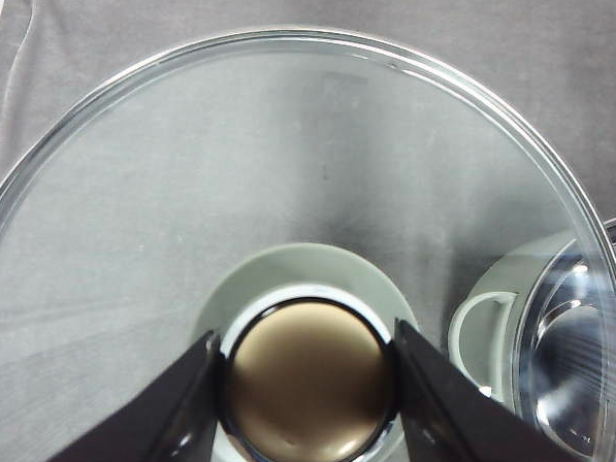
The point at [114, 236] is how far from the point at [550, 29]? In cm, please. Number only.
51.4
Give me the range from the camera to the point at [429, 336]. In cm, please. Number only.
43.9
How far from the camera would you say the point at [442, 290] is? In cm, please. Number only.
44.8
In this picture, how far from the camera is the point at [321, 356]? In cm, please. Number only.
10.2
